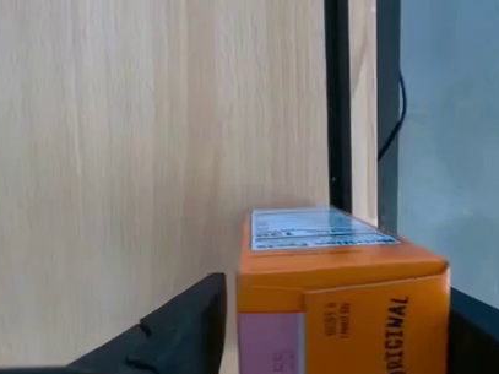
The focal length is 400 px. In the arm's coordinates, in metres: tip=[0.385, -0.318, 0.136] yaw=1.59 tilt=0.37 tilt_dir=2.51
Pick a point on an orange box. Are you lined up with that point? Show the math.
Orange box: at (341, 330)
Going straight down, the gripper lands at: (322, 289)
Offset right in the picture: about -0.008 m (as if seen from straight overhead; perspective puts the point's pixel right of the landing spot)
Offset up in the picture: about 0.000 m
Picture right, in the arm's axes = (cos(yaw), sin(yaw)) = (cos(1.59), sin(1.59)) = (-0.019, 1.000)
Picture up, in the arm's axes = (-sin(yaw), cos(yaw)) = (-1.000, -0.019)
Move = offset right * picture right + offset up * picture up = -0.008 * (-0.019, 1.000) + 0.000 * (-1.000, -0.019) = (0.000, -0.008) m
Goal = tip + move = (0.385, -0.318) + (0.000, -0.008) = (0.385, -0.326) m
Length of the move = sqrt(0.000^2 + (-0.008)^2) = 0.008 m
Lined up (within 0.02 m)? 0.008 < 0.02, so yes
